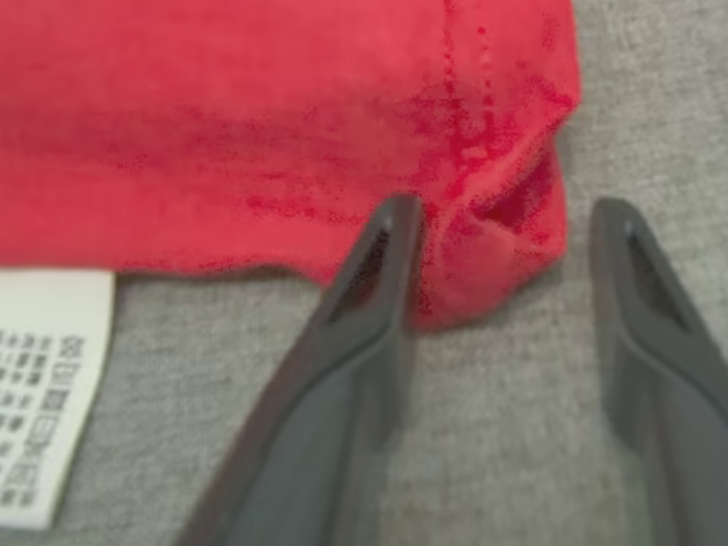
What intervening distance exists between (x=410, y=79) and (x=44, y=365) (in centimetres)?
5.9

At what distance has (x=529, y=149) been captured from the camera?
0.100m

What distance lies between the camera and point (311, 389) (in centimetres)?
8.0

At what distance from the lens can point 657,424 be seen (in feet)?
0.240

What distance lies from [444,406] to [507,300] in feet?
0.052

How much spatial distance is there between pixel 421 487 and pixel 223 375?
29mm

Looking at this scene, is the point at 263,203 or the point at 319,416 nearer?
the point at 319,416

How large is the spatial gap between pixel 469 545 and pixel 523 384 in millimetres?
19

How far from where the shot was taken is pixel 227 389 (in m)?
0.100

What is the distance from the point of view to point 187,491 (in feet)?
0.316

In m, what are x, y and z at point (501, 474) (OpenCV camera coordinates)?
(0.016, 0.023, 0.088)

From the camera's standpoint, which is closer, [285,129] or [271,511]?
[271,511]

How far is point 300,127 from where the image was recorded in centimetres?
10.6

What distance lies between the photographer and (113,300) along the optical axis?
11.0cm

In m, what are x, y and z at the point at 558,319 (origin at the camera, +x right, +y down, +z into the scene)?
(0.024, 0.006, 0.095)

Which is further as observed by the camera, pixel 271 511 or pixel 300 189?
pixel 300 189

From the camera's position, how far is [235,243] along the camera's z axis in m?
0.107

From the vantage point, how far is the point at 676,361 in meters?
0.076

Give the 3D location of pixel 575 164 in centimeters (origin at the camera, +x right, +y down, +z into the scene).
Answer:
(2.9, -1.5, 10.3)

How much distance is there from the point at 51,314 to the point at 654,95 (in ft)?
0.287

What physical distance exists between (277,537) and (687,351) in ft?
0.141
